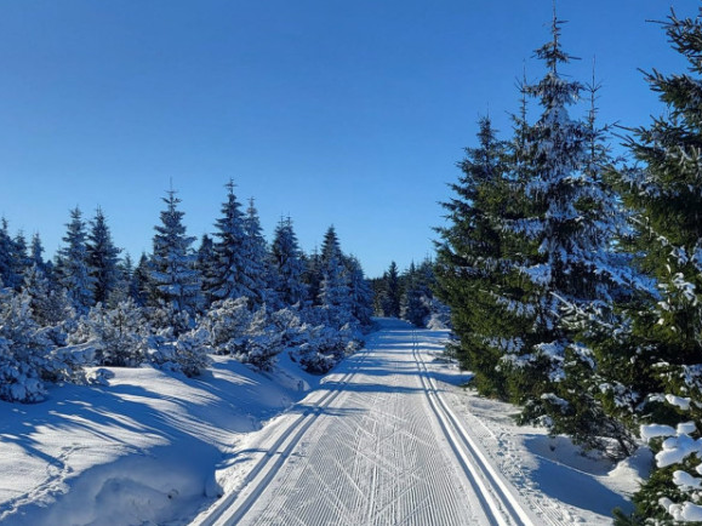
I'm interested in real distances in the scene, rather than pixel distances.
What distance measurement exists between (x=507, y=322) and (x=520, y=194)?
3.31m

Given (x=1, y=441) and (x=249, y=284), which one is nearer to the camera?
(x=1, y=441)

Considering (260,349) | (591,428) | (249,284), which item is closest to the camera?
(591,428)

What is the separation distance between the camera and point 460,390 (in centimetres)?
1793

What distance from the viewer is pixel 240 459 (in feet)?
29.8

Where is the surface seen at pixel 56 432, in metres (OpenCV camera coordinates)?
(-5.05, 2.91, 8.30)

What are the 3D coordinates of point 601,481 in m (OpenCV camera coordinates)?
(4.71, 4.10, 8.49)

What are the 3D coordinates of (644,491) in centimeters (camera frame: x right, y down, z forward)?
(329, 257, 506)

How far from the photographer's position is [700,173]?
5.74m

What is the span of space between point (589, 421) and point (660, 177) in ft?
19.2

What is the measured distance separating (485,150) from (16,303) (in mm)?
15782

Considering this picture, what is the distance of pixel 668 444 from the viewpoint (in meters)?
3.13

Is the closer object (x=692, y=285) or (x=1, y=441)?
(x=692, y=285)

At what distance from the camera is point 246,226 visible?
34.5 meters

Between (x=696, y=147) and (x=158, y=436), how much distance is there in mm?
10069

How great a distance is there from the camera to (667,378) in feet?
18.1

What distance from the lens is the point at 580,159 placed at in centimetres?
1084

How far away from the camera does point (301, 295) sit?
4454 centimetres

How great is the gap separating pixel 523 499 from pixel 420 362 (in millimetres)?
20892

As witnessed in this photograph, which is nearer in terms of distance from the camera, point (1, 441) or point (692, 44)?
point (692, 44)

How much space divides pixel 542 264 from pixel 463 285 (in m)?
5.98

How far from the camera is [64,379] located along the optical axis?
11778 millimetres

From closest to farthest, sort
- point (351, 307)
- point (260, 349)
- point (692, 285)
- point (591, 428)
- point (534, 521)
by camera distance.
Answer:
point (692, 285)
point (534, 521)
point (591, 428)
point (260, 349)
point (351, 307)
